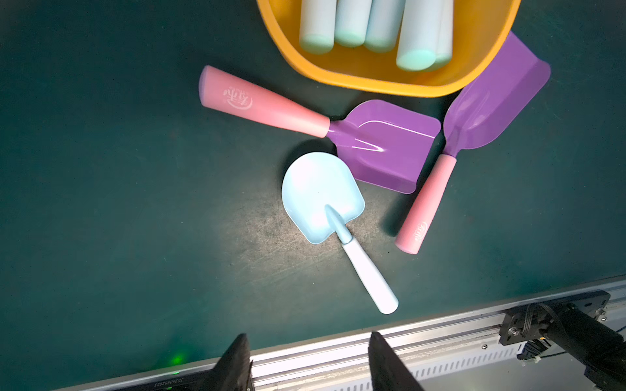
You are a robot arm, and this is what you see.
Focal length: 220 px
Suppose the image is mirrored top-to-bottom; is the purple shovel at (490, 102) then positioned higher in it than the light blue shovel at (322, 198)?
no

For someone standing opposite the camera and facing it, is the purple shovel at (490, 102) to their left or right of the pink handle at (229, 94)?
left

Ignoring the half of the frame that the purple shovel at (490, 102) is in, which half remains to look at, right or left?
left

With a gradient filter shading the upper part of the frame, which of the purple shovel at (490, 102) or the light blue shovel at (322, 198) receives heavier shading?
the purple shovel

